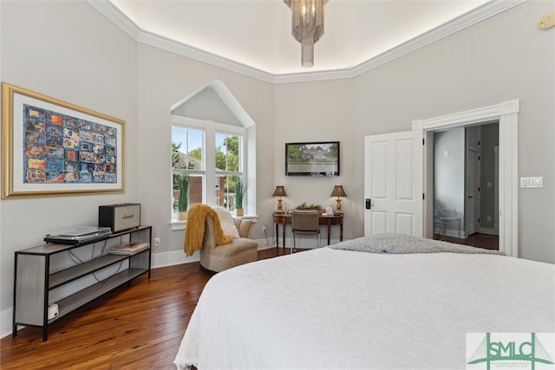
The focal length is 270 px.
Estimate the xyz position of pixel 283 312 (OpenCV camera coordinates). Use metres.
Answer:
(0.02, 0.46, 0.96)

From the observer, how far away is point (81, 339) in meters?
1.96

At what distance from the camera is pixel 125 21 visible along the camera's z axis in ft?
10.3

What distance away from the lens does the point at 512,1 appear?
108 inches

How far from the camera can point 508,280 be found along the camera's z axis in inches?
49.7

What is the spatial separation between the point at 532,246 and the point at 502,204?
0.47 m

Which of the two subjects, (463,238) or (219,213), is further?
(463,238)

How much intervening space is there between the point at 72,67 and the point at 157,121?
116 centimetres

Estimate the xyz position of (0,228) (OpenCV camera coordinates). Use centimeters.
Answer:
(-204, 32, 197)

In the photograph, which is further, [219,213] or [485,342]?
[219,213]

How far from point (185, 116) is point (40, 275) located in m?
2.73

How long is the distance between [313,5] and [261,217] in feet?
11.0

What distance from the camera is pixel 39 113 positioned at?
2.24m

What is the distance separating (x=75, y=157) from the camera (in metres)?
2.58

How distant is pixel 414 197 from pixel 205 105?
3417mm

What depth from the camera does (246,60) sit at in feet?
14.7

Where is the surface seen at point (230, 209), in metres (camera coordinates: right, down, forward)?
(-0.83, 0.42, 4.69)

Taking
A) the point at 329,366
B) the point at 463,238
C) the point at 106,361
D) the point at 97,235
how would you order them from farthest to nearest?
the point at 463,238
the point at 97,235
the point at 106,361
the point at 329,366

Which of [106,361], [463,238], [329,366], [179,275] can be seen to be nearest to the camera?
[329,366]

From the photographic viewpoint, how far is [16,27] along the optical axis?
2072 millimetres

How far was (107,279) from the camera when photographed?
282 centimetres

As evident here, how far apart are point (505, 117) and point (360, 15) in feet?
8.55
